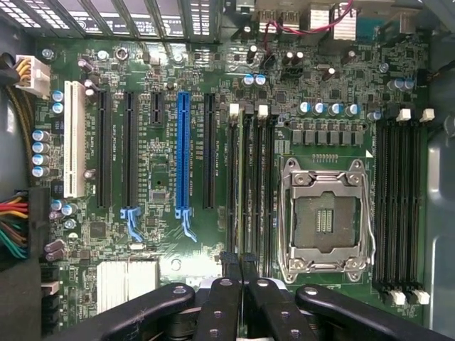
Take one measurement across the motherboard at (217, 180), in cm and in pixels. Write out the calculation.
Physical span ≈ 32.0 cm
Edge pixels: (37, 183), (425, 178)
Apparent span = √((425 - 37)² + (183 - 178)²) = 388 px
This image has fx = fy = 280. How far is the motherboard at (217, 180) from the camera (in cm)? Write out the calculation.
Depth = focal length · physical span / apparent span = 280 · 32.0 / 388 = 23.1 cm
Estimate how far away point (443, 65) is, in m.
0.220
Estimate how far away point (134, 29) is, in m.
0.206
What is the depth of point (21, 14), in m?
0.186
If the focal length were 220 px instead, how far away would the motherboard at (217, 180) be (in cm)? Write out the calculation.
Depth = focal length · physical span / apparent span = 220 · 32.0 / 388 = 18.1 cm
